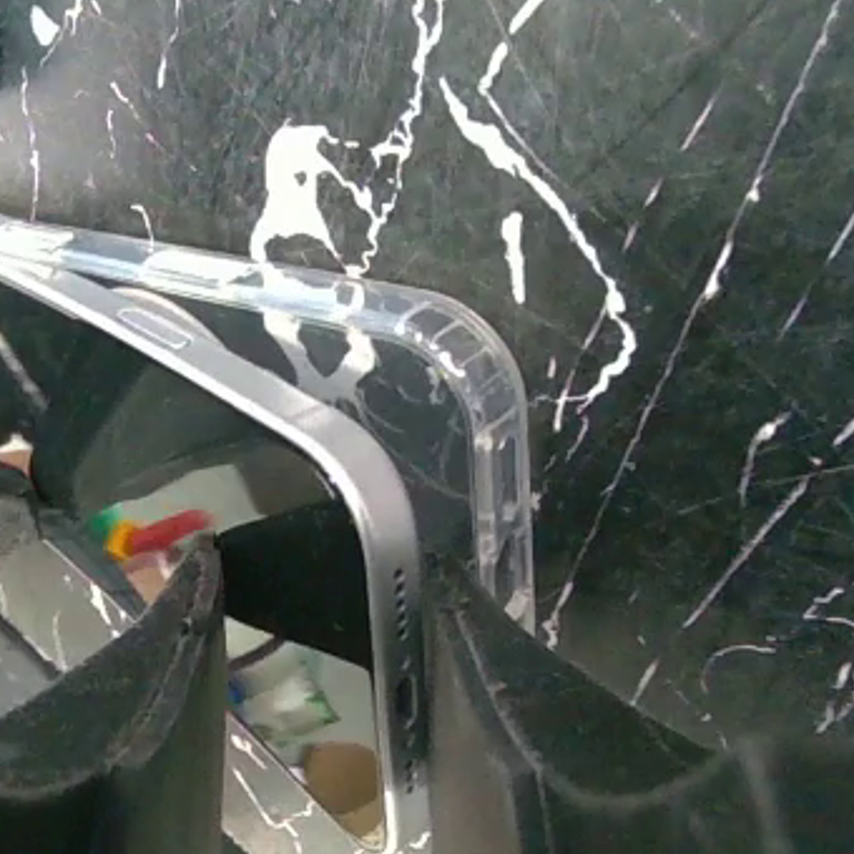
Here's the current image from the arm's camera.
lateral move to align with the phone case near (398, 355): 9 mm right
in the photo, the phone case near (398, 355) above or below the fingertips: above
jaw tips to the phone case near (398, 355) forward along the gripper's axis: 17 mm
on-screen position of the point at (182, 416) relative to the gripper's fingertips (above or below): above
